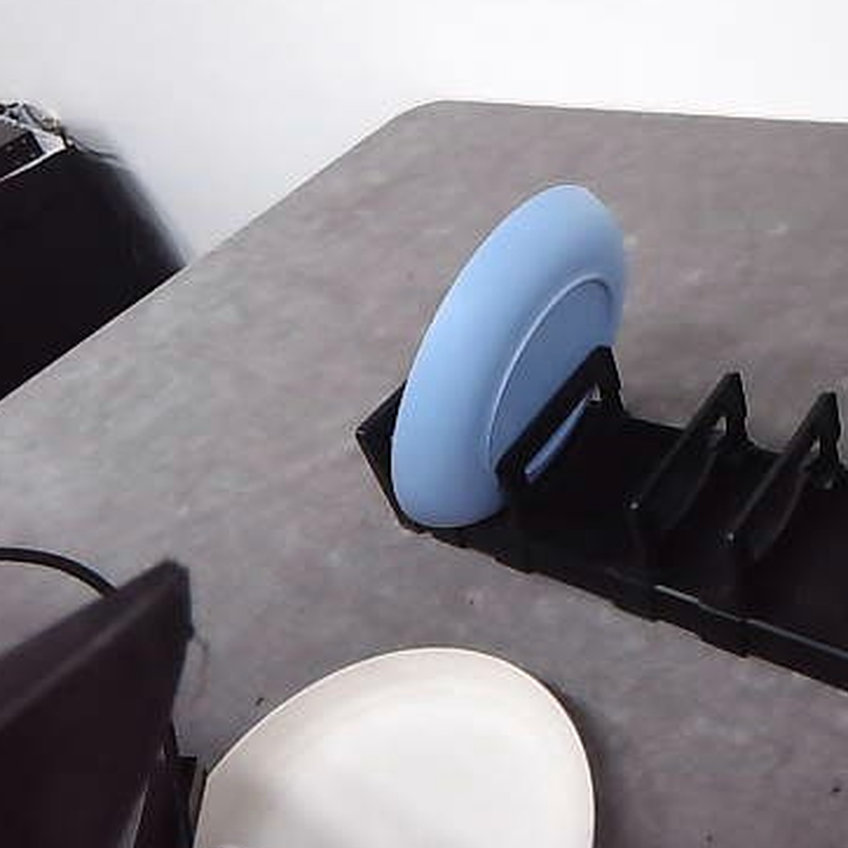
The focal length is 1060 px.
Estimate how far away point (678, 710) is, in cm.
49.1
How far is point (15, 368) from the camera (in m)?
1.75
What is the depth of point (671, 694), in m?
0.50
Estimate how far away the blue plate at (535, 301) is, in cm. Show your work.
True size ≈ 18.4 cm
Opposite edges: (400, 507), (603, 209)
Size in pixels = √((603 − 400)² + (507 − 209)²) = 361 px
Distance = focal length × true size ÷ size in pixels = 1060 × 18.4 ÷ 361 = 54.0 cm
